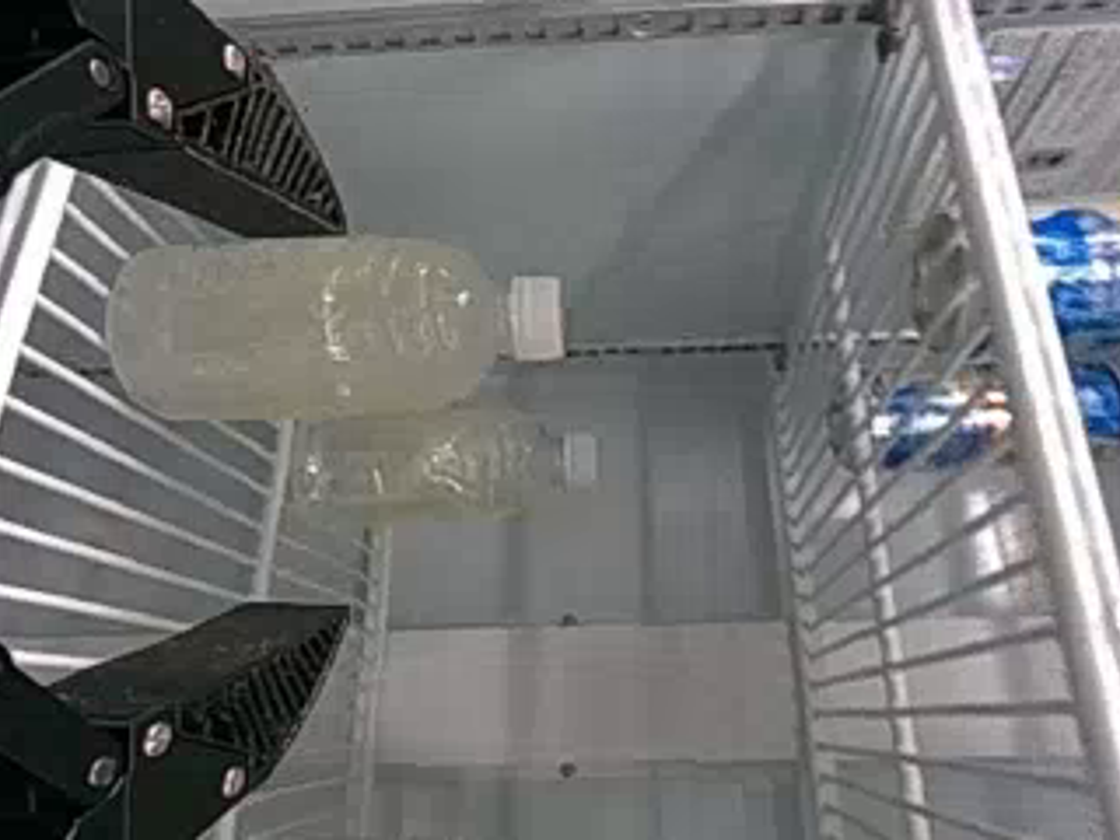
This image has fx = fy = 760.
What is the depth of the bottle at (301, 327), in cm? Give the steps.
Physical size ~ 15.5 cm
Opposite edges: (110, 335), (558, 318)
Size in pixels = sqrt((558 - 110)**2 + (335 - 318)**2) = 448 px
Distance = focal length * physical size / size in pixels = 760 * 15.5 / 448 = 26.3 cm
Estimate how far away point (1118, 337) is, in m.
0.238
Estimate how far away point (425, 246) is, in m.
0.265
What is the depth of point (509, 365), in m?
0.580
